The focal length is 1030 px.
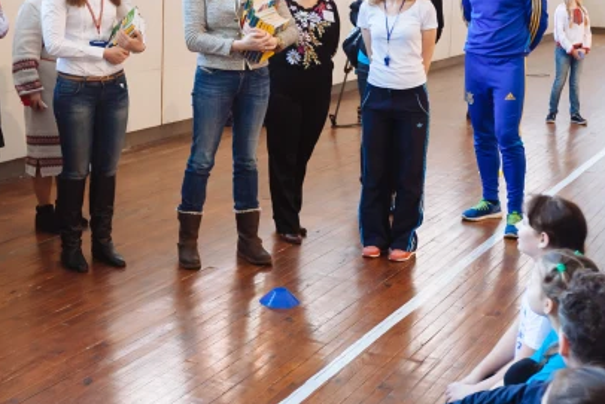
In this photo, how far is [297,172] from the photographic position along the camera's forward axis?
5576mm

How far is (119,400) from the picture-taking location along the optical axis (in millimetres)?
3563

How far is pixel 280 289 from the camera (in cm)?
463

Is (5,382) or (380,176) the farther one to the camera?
(380,176)

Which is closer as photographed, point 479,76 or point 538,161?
point 479,76

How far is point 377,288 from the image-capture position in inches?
193

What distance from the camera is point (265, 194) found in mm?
6570

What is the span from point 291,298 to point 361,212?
37.7 inches

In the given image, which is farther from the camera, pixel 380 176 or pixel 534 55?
pixel 534 55

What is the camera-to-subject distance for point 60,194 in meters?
4.93

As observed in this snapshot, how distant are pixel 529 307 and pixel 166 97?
18.5ft

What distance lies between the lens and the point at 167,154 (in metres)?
7.83

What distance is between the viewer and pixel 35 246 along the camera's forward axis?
5.26m

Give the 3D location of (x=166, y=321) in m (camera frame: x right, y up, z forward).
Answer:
(-0.57, -0.50, 4.32)

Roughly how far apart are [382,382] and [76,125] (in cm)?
186

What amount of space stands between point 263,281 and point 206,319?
2.01 feet

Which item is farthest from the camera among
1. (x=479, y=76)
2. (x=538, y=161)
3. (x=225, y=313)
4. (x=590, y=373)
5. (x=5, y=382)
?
(x=538, y=161)

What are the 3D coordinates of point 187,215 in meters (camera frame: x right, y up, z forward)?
(-0.57, -0.07, 5.04)

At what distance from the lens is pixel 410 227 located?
17.4ft

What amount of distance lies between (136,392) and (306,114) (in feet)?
7.37

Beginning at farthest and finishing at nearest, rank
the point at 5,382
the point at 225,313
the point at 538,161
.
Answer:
1. the point at 538,161
2. the point at 225,313
3. the point at 5,382

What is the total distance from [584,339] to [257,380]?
1676 millimetres

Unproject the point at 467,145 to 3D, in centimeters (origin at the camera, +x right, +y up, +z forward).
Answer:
(138, 48, 863)
